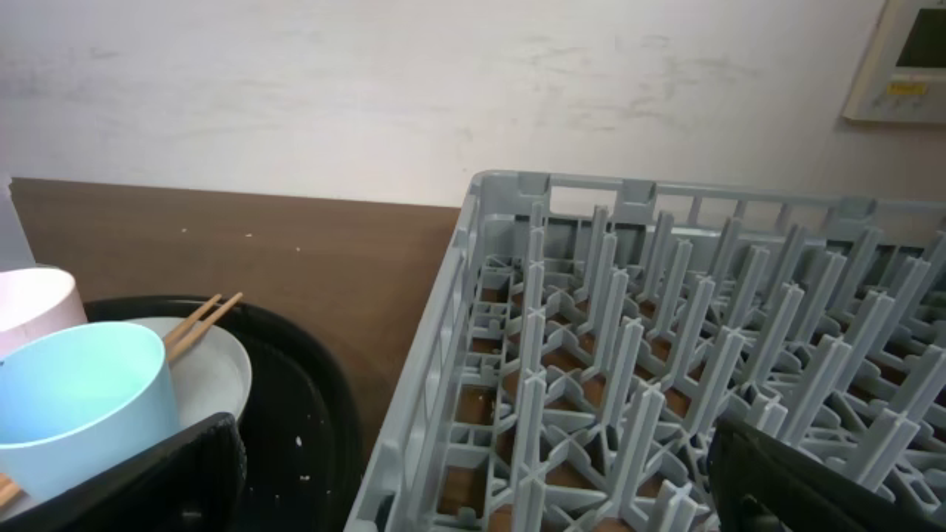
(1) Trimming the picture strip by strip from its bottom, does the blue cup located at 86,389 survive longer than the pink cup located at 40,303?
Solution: no
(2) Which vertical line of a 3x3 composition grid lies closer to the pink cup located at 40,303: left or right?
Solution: left
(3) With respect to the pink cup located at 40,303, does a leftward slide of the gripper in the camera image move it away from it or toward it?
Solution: toward it
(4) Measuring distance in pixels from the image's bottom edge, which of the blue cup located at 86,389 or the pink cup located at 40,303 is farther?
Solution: the pink cup
